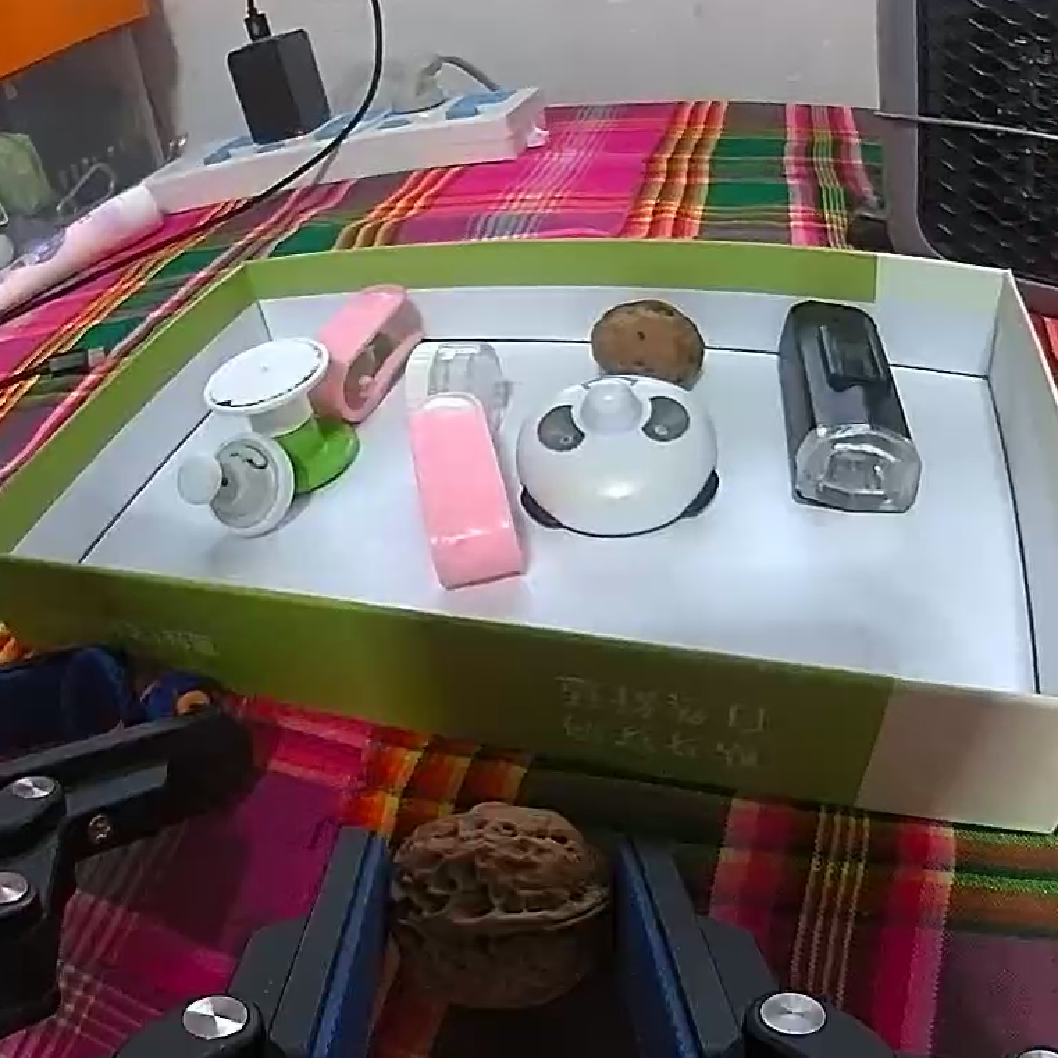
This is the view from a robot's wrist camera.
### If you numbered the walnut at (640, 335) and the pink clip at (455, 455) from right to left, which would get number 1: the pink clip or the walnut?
the walnut

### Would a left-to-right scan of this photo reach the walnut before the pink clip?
no

